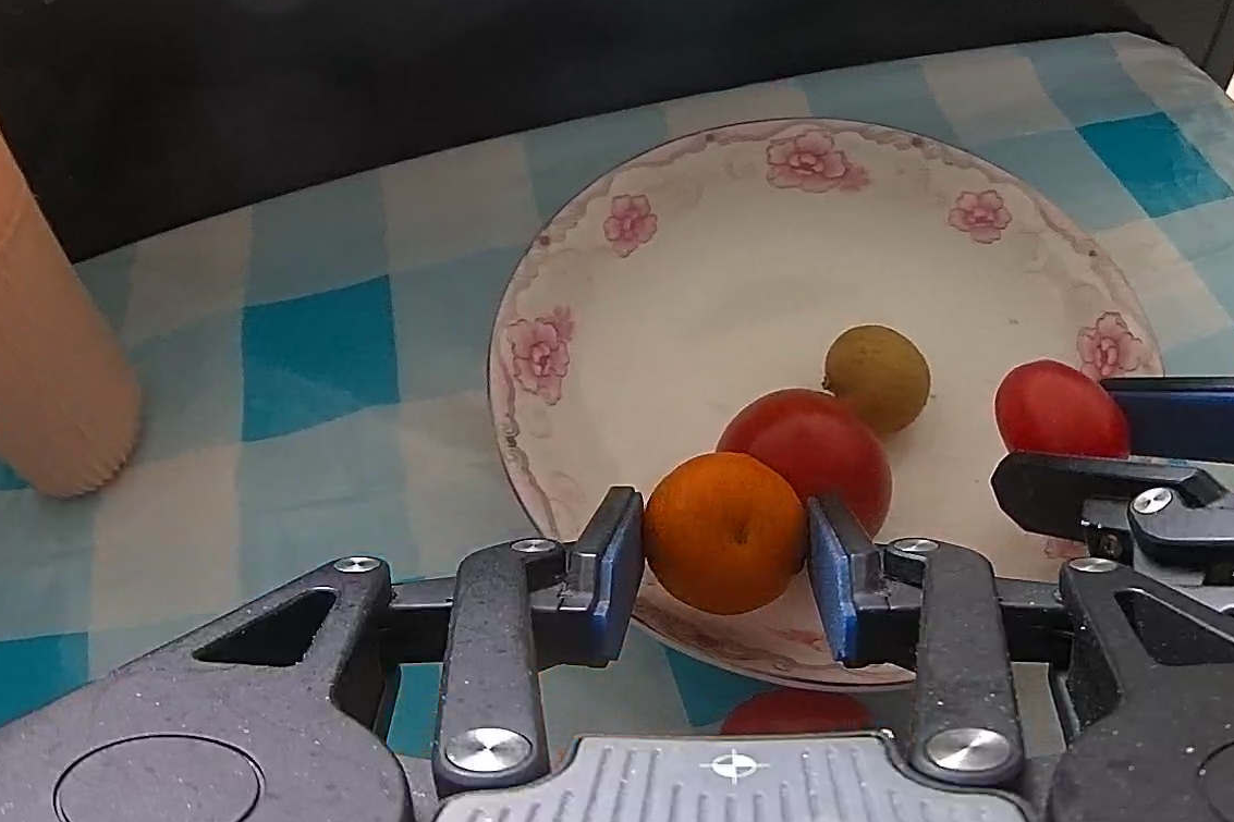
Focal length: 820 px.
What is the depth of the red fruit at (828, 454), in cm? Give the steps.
Actual size: about 3.9 cm
Endpoints: (748, 406), (891, 493)
Apparent size = sqrt((891 - 748)^2 + (493 - 406)^2) = 167 px
Distance from the camera = focal length * actual size / apparent size = 820 * 3.9 / 167 = 19.1 cm
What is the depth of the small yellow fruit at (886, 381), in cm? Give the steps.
Actual size: about 3.0 cm
Endpoints: (837, 338), (920, 411)
Apparent size = sqrt((920 - 837)^2 + (411 - 338)^2) = 111 px
Distance from the camera = focal length * actual size / apparent size = 820 * 3.0 / 111 = 22.2 cm
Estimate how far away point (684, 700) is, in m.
0.183
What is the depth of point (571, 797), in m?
0.051
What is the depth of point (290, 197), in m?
0.284
